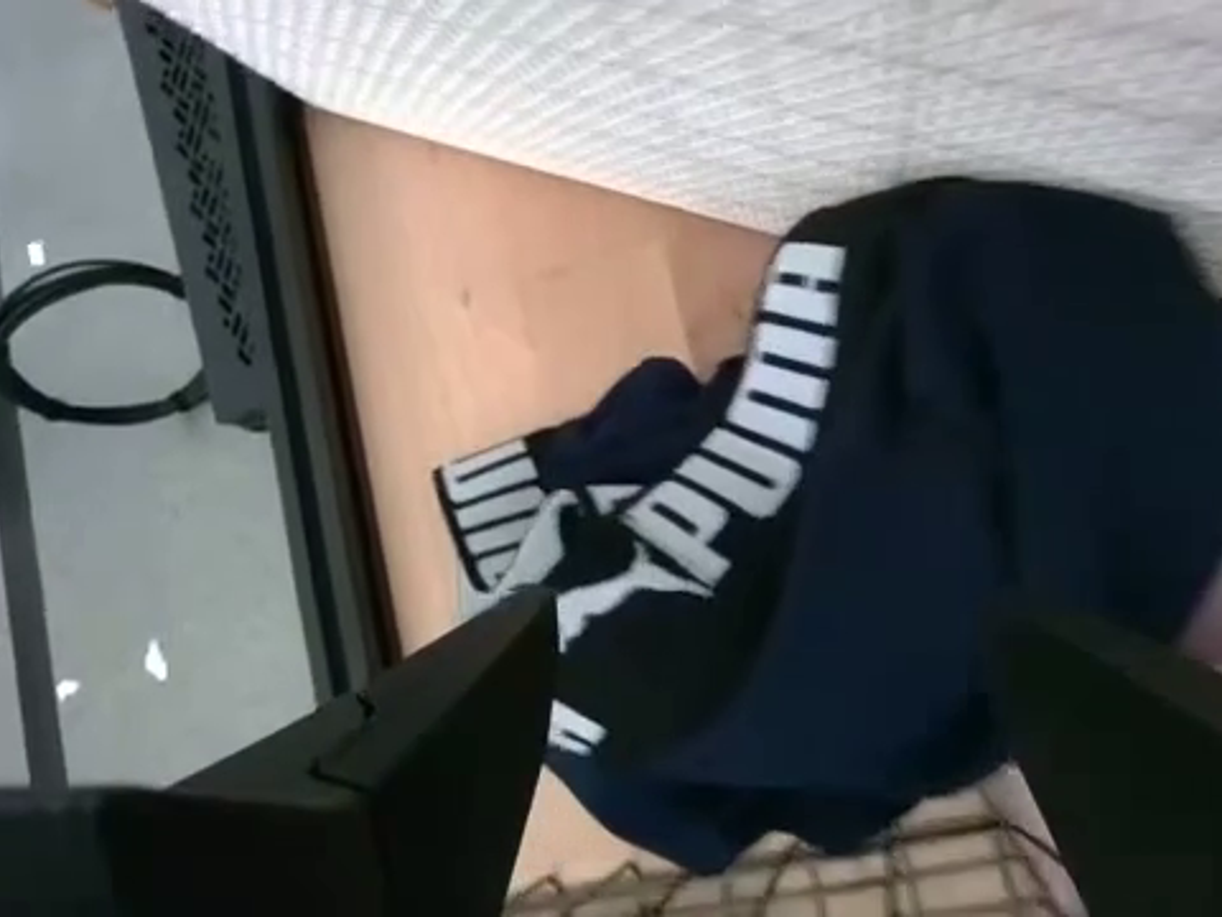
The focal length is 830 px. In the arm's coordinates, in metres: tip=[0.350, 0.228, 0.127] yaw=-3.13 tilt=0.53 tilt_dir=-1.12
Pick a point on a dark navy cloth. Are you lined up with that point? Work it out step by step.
Dark navy cloth: pixel (889, 510)
Spot straight below the gripper: (801, 601)
Gap right in the image ≈ 0.016 m
Gap up in the image ≈ 0.016 m
Image right, in the arm's axes = (cos(yaw), sin(yaw)) = (cos(-3.13), sin(-3.13)) = (-1.000, -0.012)
Image up, in the arm's axes = (-sin(yaw), cos(yaw)) = (0.012, -1.000)
Move = gap right · image right + gap up · image up = 0.016 · (-1.000, -0.012) + 0.016 · (0.012, -1.000) = (-0.016, -0.016) m
Goal = tip + move = (0.350, 0.228) + (-0.016, -0.016) = (0.334, 0.212) m
Length of the move = √((-0.016)² + (-0.016)²) = 0.023 m
Lined up (within 0.02 m)? 0.023 ≥ 0.02, so no
